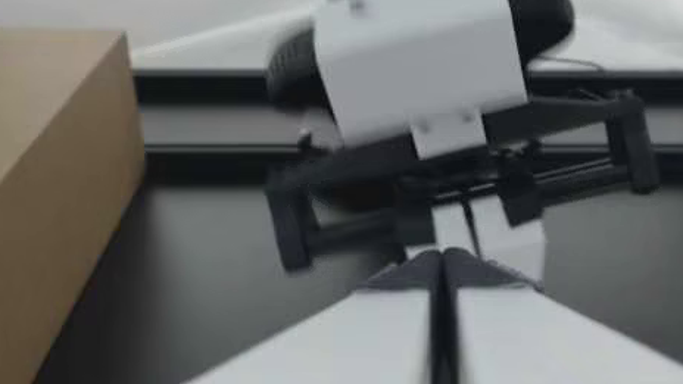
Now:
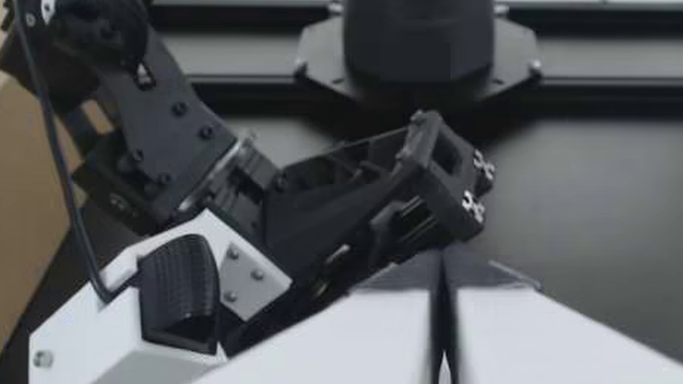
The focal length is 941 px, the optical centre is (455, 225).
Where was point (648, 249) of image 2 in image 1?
[647, 314]
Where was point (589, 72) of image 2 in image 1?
[587, 139]
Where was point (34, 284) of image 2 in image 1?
[45, 353]
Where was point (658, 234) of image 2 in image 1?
[657, 299]
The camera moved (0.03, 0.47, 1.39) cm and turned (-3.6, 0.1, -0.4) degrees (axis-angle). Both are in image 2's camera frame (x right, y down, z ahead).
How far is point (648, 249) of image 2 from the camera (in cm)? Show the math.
Match in image 1: (647, 314)
Lens distortion: small
With the camera's turn undone = (647, 314) rotated by (3.6, -0.1, 0.4) degrees = (644, 256)
Parallax in y = 256 − 249 = 7 px, too small to triangulate
Depth by eye ≈ 60.0 cm
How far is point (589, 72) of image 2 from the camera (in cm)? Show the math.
Match in image 1: (587, 139)
Lens distortion: small
With the camera's turn undone = (587, 139) rotated by (3.6, -0.1, 0.4) degrees = (587, 80)
Parallax in y = 80 − 72 = 8 px, too small to triangulate
Depth by eye ≈ 81.1 cm
